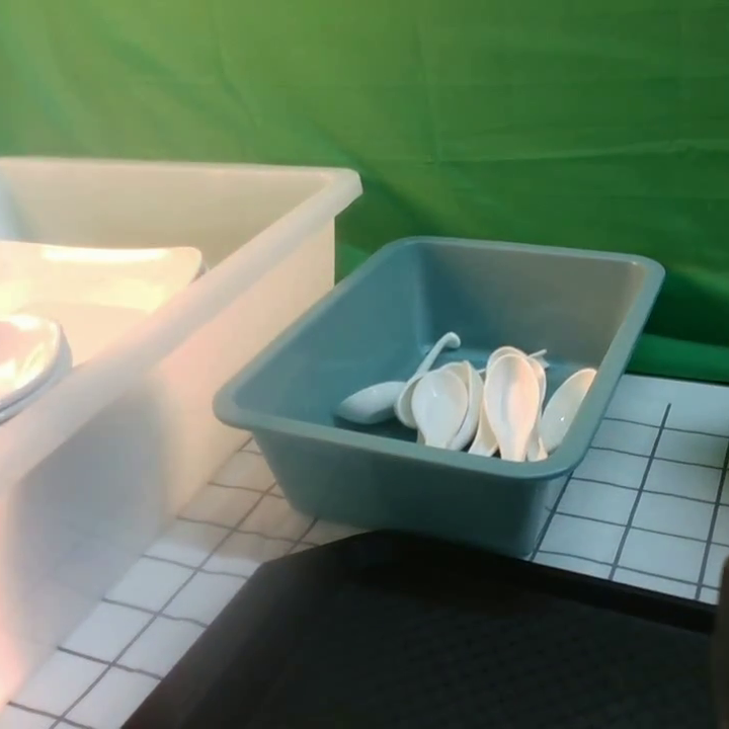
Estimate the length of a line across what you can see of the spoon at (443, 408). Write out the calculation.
Real span ≈ 4.0 cm
Edges: (412, 408), (468, 408)
Span in the image = 468 − 412 = 56 px
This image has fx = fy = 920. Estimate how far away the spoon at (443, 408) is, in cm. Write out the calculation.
Distance from the camera = focal length × real span / span in the image = 920 × 4.0 / 56 = 65.7 cm
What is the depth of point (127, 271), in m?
0.805
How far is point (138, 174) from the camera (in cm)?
81.6
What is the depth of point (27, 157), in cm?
86.4
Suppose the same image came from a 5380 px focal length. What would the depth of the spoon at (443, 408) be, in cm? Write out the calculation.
Distance from the camera = focal length × real span / span in the image = 5380 × 4.0 / 56 = 384.3 cm
